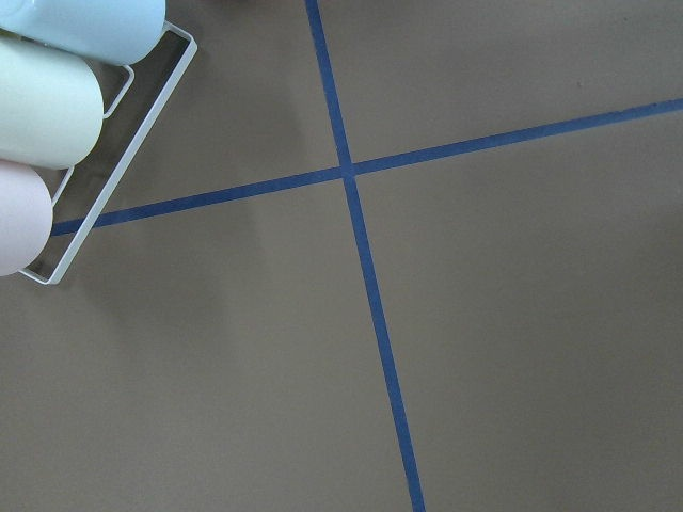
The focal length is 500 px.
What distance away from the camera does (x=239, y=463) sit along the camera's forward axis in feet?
1.29

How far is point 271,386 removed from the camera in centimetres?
39.6

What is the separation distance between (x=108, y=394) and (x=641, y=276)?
1.450ft

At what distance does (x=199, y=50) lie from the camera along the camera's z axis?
1.333 feet

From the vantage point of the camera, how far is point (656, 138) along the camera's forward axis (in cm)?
41.4

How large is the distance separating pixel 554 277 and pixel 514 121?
134mm

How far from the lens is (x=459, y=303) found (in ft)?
1.32

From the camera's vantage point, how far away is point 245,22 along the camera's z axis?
409 mm

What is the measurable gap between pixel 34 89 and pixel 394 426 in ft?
1.10

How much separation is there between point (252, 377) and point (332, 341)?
0.228 feet

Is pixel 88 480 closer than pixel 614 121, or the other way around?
pixel 88 480

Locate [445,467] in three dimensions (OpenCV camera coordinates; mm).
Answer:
(83, 167, 397)

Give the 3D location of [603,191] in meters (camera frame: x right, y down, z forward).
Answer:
(0.217, -0.056, 0.411)

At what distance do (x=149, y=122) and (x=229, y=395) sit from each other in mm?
228

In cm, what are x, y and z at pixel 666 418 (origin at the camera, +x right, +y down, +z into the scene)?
(26.5, 13.1, 40.4)

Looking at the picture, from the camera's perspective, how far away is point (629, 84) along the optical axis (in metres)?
0.42

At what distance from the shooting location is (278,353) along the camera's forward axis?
0.40 m

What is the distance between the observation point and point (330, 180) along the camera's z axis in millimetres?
405

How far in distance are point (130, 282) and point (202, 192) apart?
91mm
